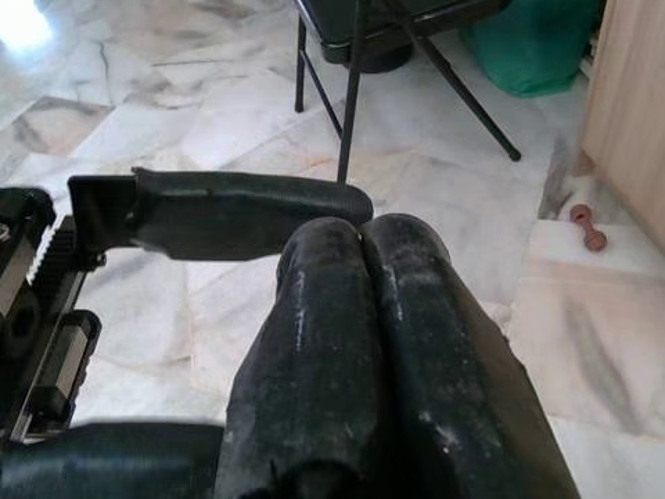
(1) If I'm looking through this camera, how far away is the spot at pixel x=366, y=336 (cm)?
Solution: ~6.2 cm
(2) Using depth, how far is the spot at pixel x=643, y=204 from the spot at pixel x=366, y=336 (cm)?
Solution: ~107.2 cm
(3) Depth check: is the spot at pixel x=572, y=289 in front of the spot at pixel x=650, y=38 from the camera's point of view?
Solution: No
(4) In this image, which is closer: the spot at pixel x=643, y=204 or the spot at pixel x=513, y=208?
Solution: The spot at pixel x=643, y=204
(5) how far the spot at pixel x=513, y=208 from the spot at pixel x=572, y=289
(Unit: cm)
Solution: ~22.6 cm
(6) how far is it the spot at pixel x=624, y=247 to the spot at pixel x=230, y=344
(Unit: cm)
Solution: ~78.5 cm
